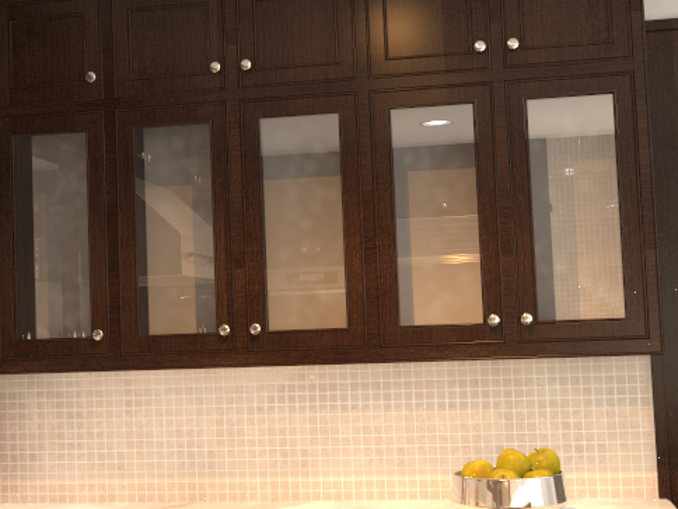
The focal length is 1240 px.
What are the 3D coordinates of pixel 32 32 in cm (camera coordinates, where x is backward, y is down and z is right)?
(-376, -68, -95)

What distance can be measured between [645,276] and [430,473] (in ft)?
2.95

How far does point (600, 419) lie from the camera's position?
376 centimetres

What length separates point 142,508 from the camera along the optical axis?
3807 mm

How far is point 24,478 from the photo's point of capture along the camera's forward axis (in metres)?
4.00

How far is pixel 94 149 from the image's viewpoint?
146 inches

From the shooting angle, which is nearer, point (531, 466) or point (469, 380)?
point (531, 466)

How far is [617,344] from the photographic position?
3.47 meters

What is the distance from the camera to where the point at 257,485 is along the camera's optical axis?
3.89m

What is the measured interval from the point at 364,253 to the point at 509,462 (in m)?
0.71

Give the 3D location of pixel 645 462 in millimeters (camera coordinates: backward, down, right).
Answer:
(-3733, 613, 903)

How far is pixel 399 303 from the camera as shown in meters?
3.56

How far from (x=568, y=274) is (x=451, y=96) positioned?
60 cm

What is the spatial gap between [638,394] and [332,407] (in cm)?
92

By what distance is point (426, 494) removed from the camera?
3.82m

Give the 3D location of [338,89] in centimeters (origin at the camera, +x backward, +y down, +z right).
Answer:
(-361, -48, 0)

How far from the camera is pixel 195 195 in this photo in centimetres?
366

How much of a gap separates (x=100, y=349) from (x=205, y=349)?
0.32 metres

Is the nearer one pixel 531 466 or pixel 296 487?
pixel 531 466

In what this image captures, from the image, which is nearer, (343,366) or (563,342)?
(563,342)

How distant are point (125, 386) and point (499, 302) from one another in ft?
4.13
